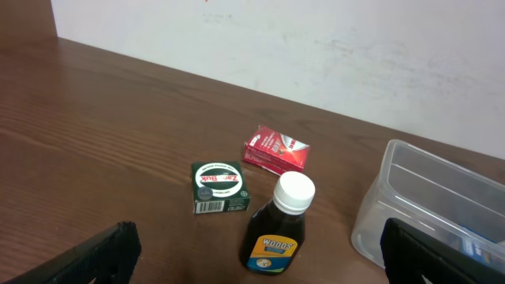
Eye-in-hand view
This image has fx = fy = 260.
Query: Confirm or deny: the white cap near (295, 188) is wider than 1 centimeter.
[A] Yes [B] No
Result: [A]
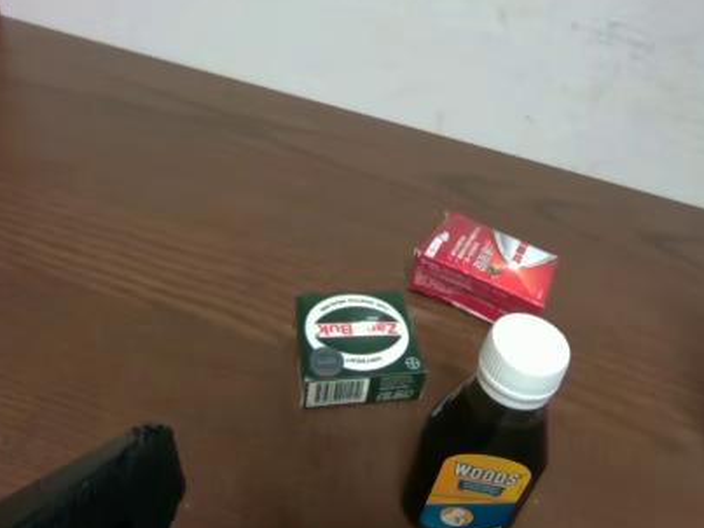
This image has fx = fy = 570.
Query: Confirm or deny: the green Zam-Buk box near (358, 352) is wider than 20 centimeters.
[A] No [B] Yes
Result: [A]
